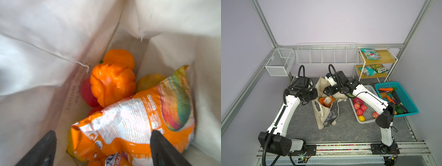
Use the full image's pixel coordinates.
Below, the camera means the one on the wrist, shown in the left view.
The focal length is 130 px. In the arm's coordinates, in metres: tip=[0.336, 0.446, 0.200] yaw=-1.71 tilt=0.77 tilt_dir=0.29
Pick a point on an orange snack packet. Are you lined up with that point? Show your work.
Orange snack packet: at (133, 124)
Where the gripper would land if it went straight down: (120, 122)
Error right in the picture: about 0.015 m
Error up in the picture: about -0.002 m
Picture right, in the arm's axes = (cos(yaw), sin(yaw)) = (cos(-1.71), sin(-1.71)) = (-0.139, -0.990)
Picture up, in the arm's axes = (-sin(yaw), cos(yaw)) = (0.990, -0.139)
Move = error right * picture right + error up * picture up = 0.015 * (-0.139, -0.990) + (-0.002) * (0.990, -0.139) = (-0.004, -0.015) m
New position = tip + move = (0.336, 0.446) + (-0.004, -0.015) = (0.332, 0.431) m
Length of the move = sqrt((-0.004)^2 + (-0.015)^2) = 0.016 m
Lined up (within 0.02 m)? 0.016 < 0.02, so yes
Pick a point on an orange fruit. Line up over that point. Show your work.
Orange fruit: at (112, 83)
Where the gripper would land if it went straight down: (120, 122)
Error right in the picture: about -0.014 m
Error up in the picture: about 0.044 m
Picture right, in the arm's axes = (cos(yaw), sin(yaw)) = (cos(-1.71), sin(-1.71)) = (-0.139, -0.990)
Picture up, in the arm's axes = (-sin(yaw), cos(yaw)) = (0.990, -0.139)
Move = error right * picture right + error up * picture up = -0.014 * (-0.139, -0.990) + 0.044 * (0.990, -0.139) = (0.046, 0.008) m
New position = tip + move = (0.336, 0.446) + (0.046, 0.008) = (0.382, 0.454) m
Length of the move = sqrt(0.046^2 + 0.008^2) = 0.047 m
Lined up before the move (within 0.02 m)? 0.047 >= 0.02, so no
